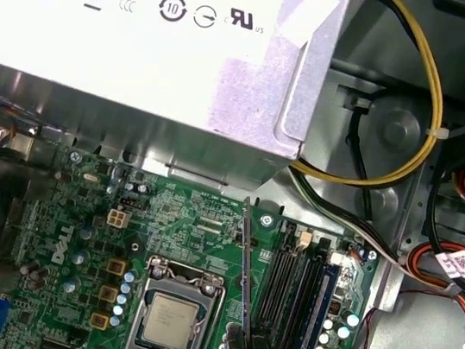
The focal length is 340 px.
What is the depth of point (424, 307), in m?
0.240
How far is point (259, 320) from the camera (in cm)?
22.1
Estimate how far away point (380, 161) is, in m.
0.238
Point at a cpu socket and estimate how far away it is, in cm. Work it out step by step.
Position in the image: (180, 304)
Edge pixels: (139, 305), (214, 325)
Apparent span = √((214 - 139)² + (325 - 305)²) = 78 px
Physical span ≈ 5.0 cm
Depth = focal length · physical span / apparent span = 340 · 5.0 / 78 = 21.8 cm
